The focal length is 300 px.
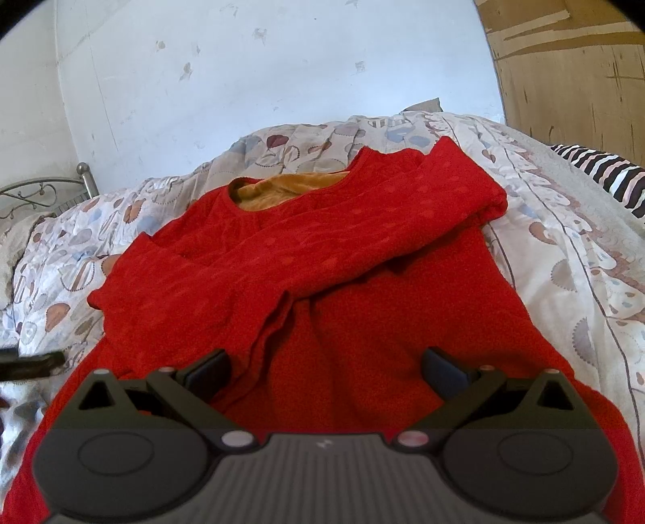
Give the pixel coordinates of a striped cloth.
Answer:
(605, 169)

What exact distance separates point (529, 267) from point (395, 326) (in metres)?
0.104

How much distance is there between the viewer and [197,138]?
1266 millimetres

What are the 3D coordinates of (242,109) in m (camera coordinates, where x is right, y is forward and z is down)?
(-0.392, 1.185, -0.793)

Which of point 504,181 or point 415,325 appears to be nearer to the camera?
point 415,325

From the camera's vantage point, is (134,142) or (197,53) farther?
(134,142)

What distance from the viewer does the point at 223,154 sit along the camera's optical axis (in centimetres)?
50.8

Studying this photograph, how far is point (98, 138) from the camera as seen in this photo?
49.57 inches

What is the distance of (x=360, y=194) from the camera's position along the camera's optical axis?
0.932 ft

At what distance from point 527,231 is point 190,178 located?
1.727ft

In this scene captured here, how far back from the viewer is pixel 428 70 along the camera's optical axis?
1.007 meters

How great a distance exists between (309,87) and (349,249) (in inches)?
48.62

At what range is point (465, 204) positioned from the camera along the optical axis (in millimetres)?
217

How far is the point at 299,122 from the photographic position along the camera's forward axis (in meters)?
1.204

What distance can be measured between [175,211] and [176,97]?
1.150 metres

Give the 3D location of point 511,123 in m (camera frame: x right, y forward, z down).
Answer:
(0.821, 1.007, -0.698)

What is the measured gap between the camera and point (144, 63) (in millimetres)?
1035

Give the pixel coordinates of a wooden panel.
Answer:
(573, 73)

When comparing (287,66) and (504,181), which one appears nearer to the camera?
(504,181)
